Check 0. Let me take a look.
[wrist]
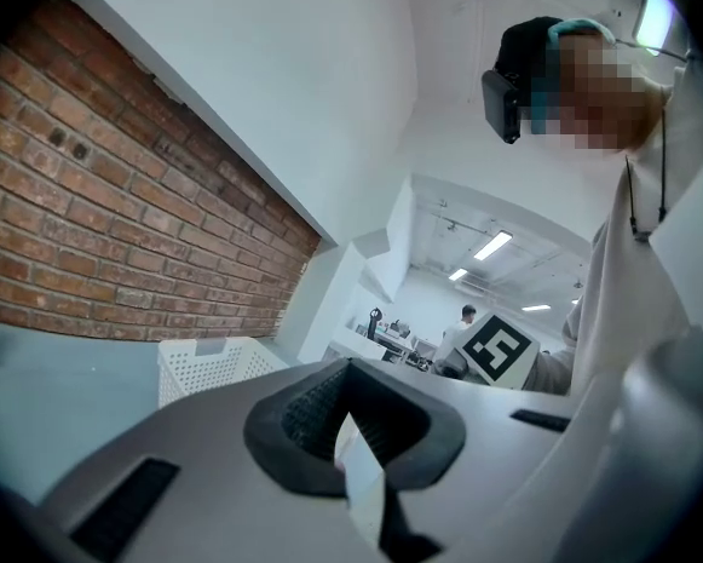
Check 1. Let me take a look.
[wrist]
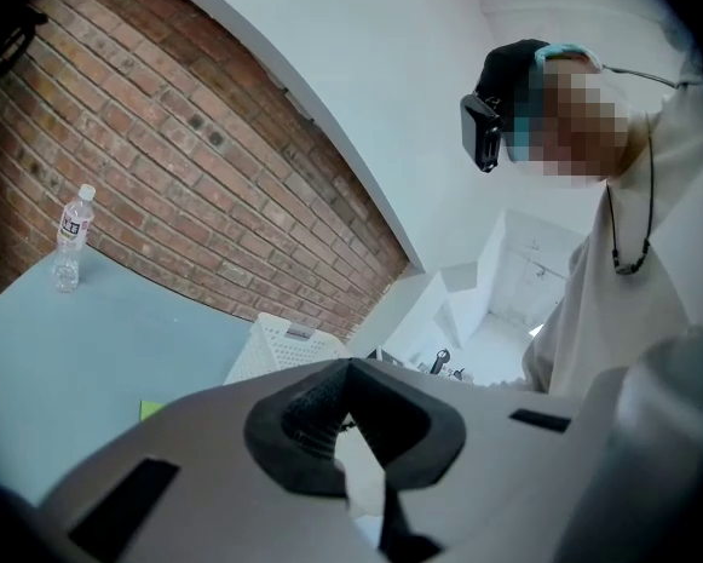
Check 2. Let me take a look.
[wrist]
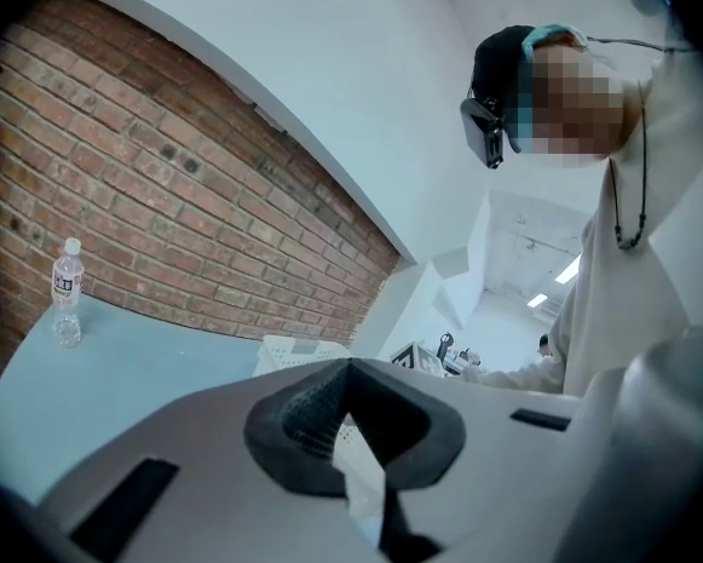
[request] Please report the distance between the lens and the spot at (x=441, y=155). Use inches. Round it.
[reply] Around 32 inches
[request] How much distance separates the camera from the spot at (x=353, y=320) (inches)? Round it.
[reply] Around 42 inches
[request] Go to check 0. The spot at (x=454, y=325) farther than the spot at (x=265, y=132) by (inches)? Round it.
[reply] Around 90 inches
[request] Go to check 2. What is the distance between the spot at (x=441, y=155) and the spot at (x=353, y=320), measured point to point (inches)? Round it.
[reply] Around 42 inches
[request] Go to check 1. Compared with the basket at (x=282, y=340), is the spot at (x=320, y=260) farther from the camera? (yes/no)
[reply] Yes
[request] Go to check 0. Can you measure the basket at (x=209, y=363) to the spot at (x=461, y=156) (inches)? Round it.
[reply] Around 68 inches
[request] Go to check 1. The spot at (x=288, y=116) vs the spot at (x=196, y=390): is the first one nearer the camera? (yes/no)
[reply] No
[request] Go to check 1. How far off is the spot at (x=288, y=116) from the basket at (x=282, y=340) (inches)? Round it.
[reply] Around 24 inches
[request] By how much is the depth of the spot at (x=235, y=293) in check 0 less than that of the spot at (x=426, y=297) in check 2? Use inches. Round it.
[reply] 20 inches
